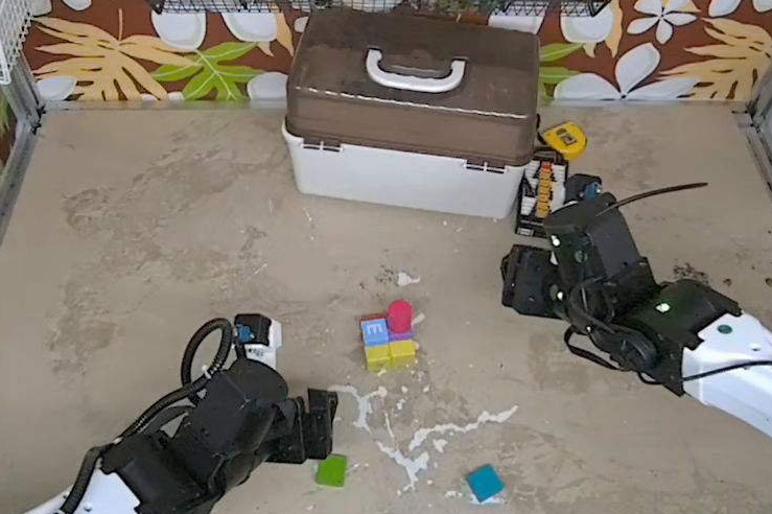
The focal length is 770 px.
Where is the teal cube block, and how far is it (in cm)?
(486, 483), 86.3 cm
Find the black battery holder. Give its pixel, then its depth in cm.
(543, 189), 110.3 cm
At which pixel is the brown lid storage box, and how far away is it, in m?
(391, 112), 0.939 m
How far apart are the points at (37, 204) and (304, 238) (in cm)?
40.1
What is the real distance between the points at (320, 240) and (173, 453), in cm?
45.6
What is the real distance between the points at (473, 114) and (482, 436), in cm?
38.0
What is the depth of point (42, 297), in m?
1.015
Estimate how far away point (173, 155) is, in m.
1.166
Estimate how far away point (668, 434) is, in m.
0.901
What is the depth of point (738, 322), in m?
0.574
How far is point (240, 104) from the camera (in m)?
1.266
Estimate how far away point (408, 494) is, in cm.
85.7
